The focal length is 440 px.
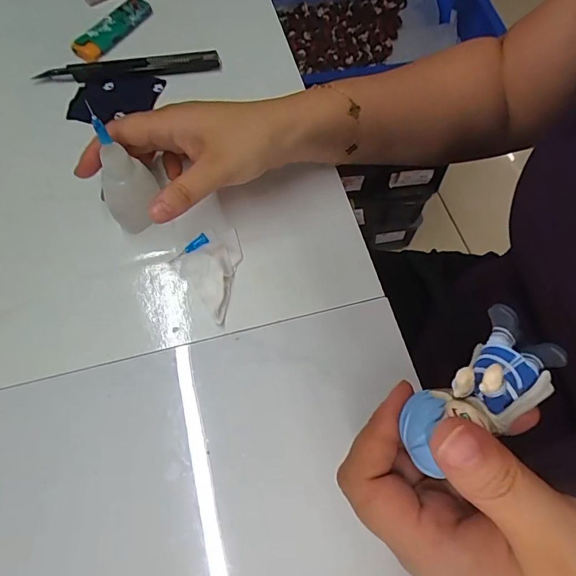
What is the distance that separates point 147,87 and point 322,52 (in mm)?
742

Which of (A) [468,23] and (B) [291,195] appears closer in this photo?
(B) [291,195]

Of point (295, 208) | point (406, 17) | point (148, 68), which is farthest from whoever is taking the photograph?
point (406, 17)

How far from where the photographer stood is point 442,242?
1225 mm

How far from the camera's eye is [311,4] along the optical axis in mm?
1047

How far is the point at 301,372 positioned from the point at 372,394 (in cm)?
4.5

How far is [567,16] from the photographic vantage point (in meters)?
0.28

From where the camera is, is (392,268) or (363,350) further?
(392,268)

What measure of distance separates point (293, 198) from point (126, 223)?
11.9 centimetres

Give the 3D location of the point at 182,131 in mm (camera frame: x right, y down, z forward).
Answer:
(-63, -94, 266)

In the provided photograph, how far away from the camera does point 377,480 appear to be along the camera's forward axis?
146 millimetres

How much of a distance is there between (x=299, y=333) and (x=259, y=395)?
4.6cm

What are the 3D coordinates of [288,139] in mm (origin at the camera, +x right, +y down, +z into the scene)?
(0, -92, 272)

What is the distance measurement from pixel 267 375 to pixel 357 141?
0.17 m

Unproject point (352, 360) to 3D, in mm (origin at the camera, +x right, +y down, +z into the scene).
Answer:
(40, 45, 273)

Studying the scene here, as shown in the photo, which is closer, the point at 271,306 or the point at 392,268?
the point at 271,306

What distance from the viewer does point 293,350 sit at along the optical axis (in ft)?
0.91

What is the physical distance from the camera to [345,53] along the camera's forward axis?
0.97m

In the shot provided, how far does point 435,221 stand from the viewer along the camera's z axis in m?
1.18

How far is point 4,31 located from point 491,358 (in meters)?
0.46

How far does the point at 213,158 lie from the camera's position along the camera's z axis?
0.27 metres

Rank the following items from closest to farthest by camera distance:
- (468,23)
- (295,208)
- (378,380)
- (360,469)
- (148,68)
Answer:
(360,469), (378,380), (295,208), (148,68), (468,23)

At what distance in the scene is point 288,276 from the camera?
0.30 metres
